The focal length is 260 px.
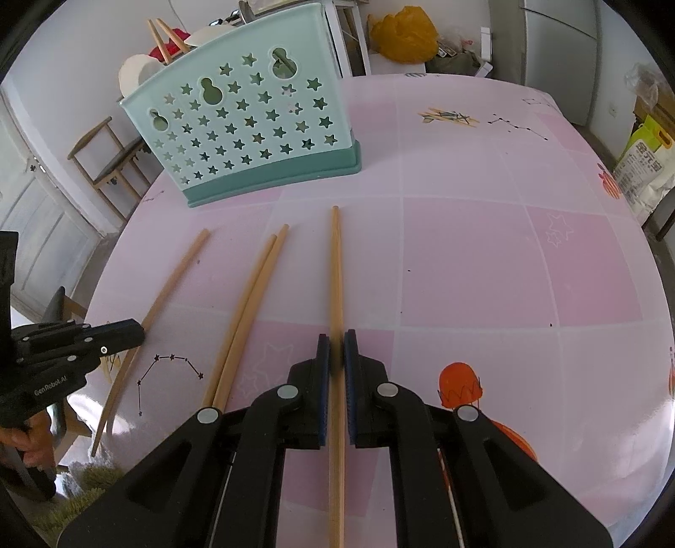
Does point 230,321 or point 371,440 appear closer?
point 371,440

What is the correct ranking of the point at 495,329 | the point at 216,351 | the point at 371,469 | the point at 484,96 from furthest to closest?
the point at 484,96 → the point at 216,351 → the point at 495,329 → the point at 371,469

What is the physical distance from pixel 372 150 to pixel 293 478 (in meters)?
0.251

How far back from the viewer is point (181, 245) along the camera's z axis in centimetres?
20.6

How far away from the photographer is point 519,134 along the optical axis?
0.644 ft

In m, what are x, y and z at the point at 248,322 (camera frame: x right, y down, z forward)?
(-0.051, 0.025, 0.146)

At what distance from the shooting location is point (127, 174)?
126.2 cm

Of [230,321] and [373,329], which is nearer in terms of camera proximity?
[373,329]

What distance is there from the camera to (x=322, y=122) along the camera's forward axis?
6.54 inches

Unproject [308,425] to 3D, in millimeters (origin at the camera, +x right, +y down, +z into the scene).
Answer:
(-8, 43, 67)

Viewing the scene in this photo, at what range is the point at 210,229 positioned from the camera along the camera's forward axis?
20.7 cm

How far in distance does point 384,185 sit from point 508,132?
175mm

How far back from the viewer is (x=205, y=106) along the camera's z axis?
147 millimetres

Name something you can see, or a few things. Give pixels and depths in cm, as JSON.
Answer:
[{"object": "pink worktop", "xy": [485, 261], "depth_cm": 13.5}]

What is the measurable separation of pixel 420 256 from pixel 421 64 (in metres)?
1.638

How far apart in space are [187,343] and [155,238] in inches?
5.78

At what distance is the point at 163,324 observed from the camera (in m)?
0.163

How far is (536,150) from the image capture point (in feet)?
0.586
